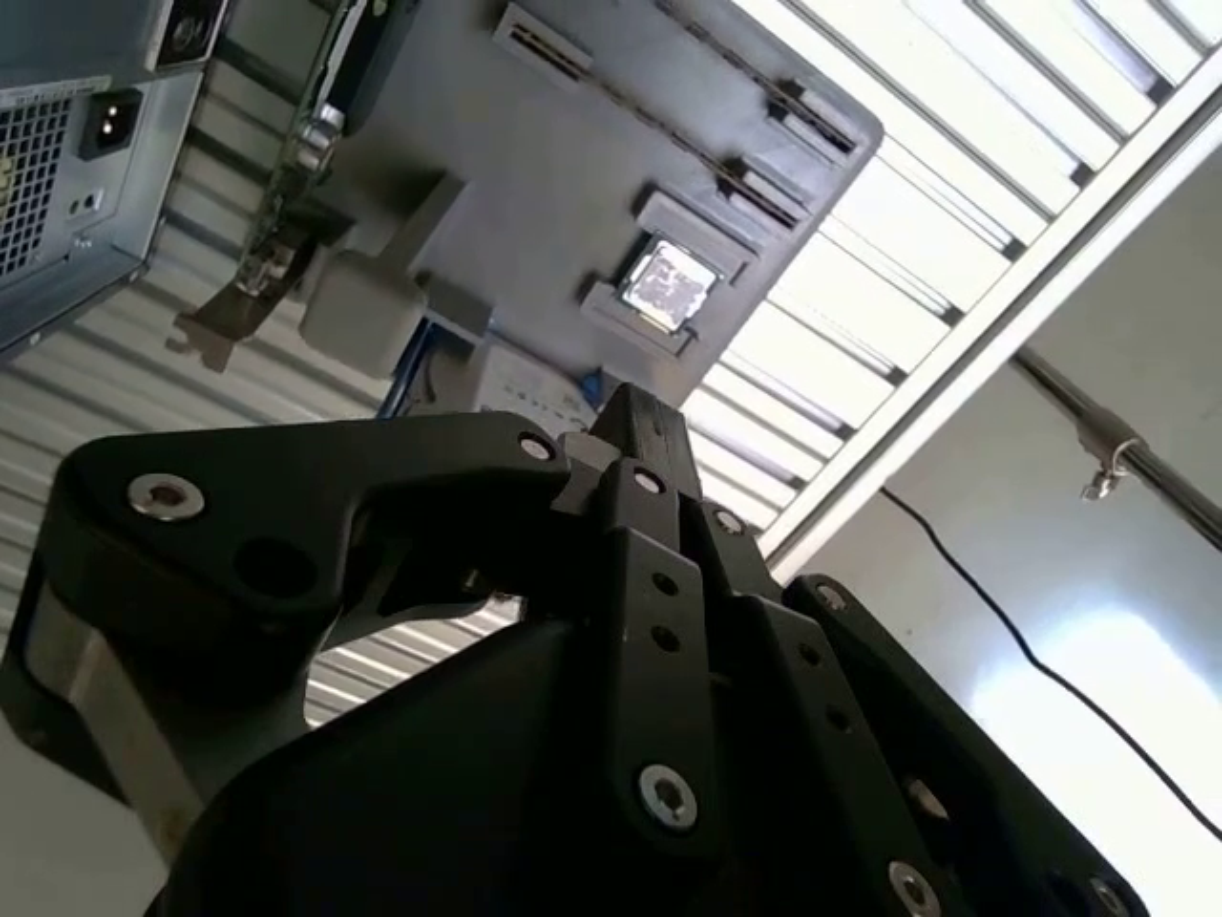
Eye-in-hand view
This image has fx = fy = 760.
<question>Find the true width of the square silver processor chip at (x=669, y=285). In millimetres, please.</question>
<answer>35 millimetres.</answer>
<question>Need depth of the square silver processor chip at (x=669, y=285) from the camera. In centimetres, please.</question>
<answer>34.0 centimetres.</answer>
